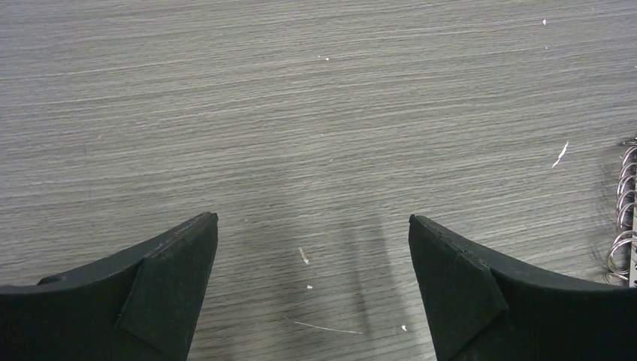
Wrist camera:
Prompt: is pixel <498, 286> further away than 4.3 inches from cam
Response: nope

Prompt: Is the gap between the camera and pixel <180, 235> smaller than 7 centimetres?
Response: nope

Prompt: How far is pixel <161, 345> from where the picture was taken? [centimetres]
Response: 10 centimetres, roughly.

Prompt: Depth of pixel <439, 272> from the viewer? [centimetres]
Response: 11 centimetres, roughly.

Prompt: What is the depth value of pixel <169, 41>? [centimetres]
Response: Somewhere near 25 centimetres.

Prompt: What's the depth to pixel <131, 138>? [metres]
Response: 0.21 metres from the camera.

